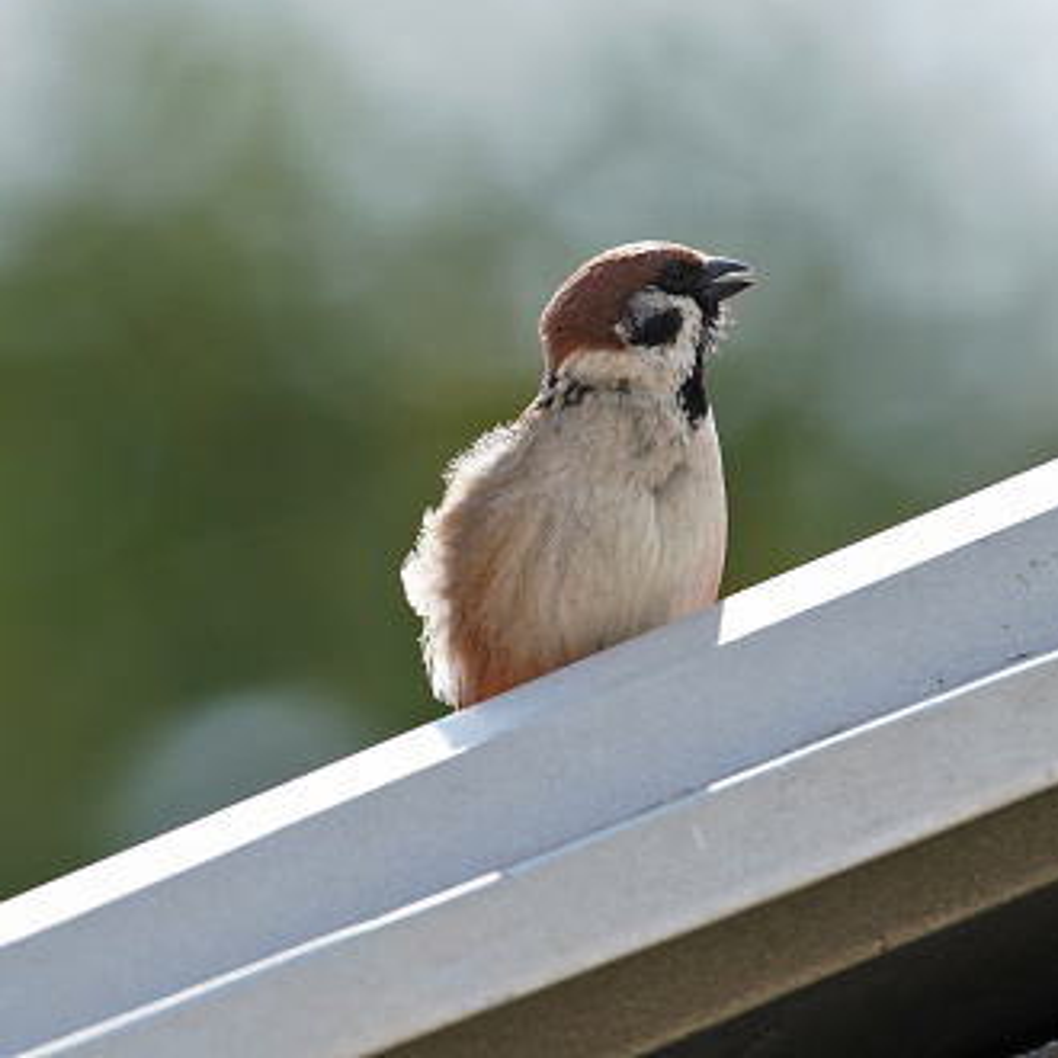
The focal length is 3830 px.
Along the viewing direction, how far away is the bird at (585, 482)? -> 58.0 cm
